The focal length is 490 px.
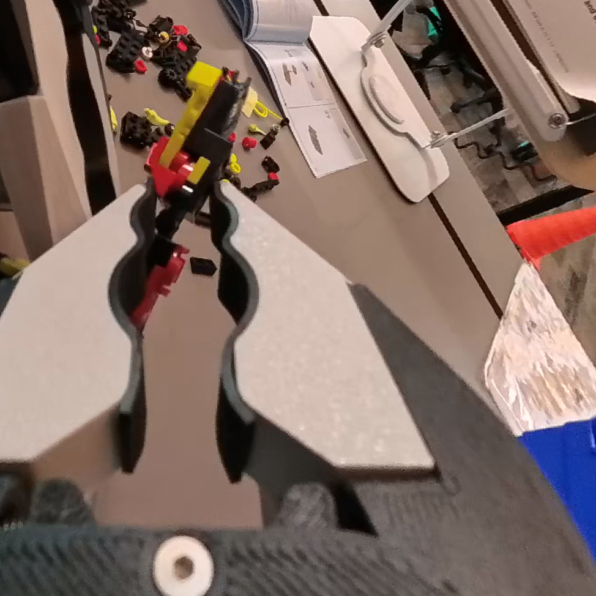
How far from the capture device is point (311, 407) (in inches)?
2.98

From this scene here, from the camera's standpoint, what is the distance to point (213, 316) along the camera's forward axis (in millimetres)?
278

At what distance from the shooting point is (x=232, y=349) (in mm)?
82

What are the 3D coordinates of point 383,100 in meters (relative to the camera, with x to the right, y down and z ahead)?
(0.087, -0.219, 0.546)

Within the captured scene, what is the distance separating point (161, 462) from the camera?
0.227 meters

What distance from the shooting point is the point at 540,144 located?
44.5cm

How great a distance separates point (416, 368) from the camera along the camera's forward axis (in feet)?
0.280

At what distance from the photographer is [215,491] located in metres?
0.245

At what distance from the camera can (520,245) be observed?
3.179m

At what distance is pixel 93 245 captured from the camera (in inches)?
3.78

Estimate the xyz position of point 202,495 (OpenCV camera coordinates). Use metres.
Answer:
(-0.048, 0.090, 0.240)

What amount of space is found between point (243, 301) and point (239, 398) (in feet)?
0.098

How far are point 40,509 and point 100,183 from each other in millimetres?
113

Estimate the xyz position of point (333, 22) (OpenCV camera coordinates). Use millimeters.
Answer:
(37, -314, 544)

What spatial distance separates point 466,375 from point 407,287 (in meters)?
0.093
